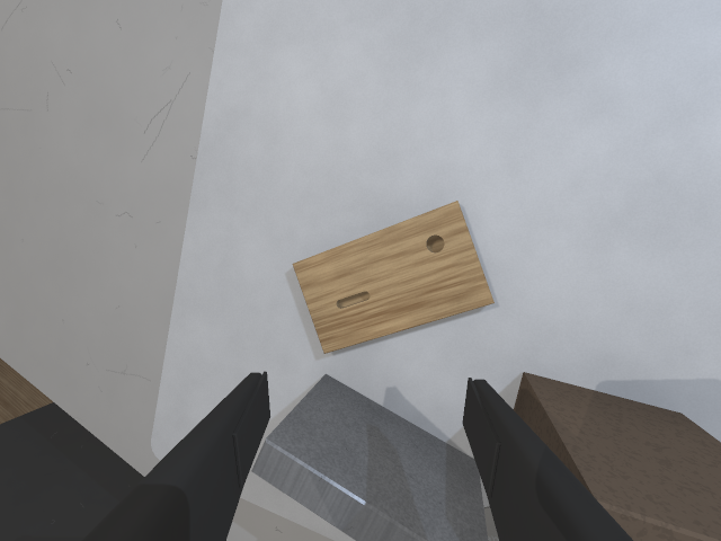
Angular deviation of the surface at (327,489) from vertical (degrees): 89
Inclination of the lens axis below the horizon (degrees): 75
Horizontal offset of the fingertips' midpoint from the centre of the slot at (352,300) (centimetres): 3.0
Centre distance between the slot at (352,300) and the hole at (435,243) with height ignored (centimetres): 4.9
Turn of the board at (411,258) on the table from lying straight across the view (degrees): 20
